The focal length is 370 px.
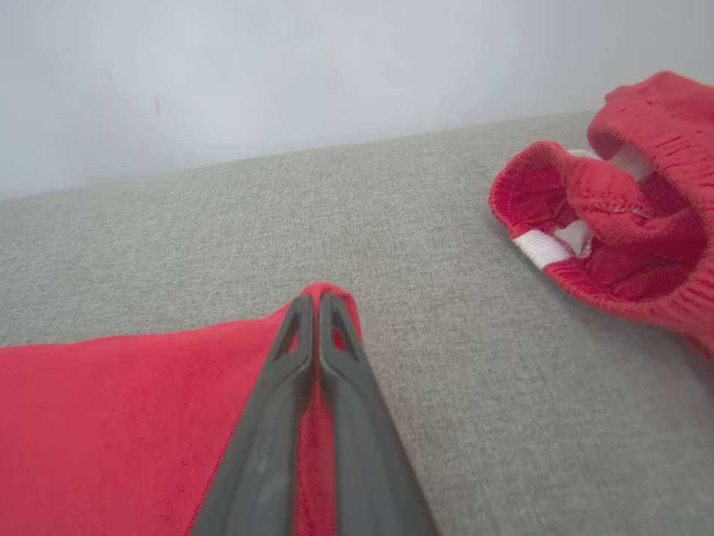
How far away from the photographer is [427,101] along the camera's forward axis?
41.5 centimetres

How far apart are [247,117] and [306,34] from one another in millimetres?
102

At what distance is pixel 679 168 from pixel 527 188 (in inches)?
2.19

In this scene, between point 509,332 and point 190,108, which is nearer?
point 509,332

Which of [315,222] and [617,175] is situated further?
[315,222]

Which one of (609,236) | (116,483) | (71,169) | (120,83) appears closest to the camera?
(116,483)

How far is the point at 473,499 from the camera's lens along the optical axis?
0.340ft

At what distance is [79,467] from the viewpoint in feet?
0.36

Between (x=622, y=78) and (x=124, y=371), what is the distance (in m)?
0.54

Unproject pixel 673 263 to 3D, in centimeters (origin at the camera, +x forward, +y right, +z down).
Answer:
(13.2, 10.9, -0.1)

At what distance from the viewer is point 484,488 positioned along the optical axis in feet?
0.35

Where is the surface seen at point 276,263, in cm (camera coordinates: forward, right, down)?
(17.7, -4.0, -0.2)

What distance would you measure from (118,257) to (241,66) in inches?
10.42

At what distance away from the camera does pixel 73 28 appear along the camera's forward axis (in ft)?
1.07

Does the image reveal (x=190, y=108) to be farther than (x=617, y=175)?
Yes

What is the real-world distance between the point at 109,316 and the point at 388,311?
0.13 metres

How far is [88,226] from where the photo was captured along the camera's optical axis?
0.22 metres

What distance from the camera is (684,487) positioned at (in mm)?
104

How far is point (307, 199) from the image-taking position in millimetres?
219

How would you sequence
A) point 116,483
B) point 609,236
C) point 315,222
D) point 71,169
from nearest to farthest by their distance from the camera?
point 116,483, point 609,236, point 315,222, point 71,169

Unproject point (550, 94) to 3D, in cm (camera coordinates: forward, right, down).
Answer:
(42.6, 20.9, -18.8)

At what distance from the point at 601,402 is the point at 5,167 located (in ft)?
1.92

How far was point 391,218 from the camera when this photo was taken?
0.20 metres
